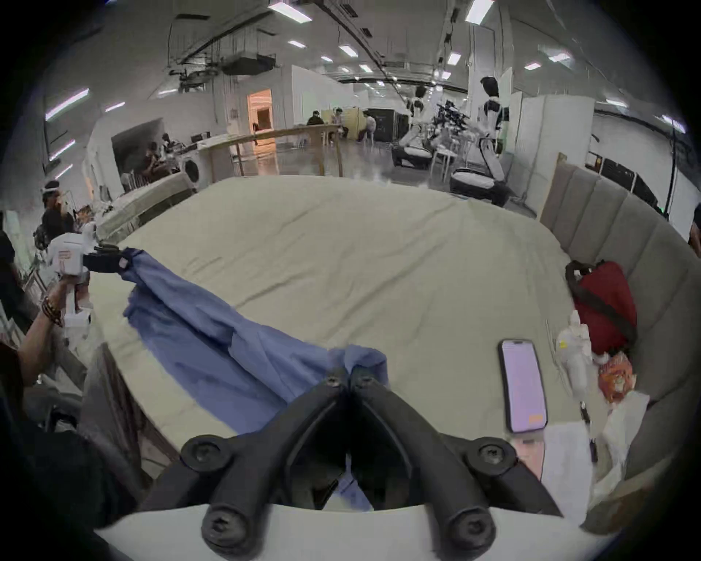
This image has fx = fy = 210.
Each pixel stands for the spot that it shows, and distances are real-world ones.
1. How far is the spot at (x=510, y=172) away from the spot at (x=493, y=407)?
Roughly 410.6 cm.
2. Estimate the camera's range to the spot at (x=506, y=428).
I'd say 18.1 cm.
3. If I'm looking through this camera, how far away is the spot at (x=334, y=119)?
Looks like 576.2 cm.
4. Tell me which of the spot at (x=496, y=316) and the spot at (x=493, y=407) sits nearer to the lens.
The spot at (x=493, y=407), I think.
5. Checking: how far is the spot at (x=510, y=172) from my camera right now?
Approximately 259.4 cm.
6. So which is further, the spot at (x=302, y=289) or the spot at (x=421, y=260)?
Looks like the spot at (x=421, y=260).
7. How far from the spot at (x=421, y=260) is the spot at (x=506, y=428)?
I'd say 37.3 cm.
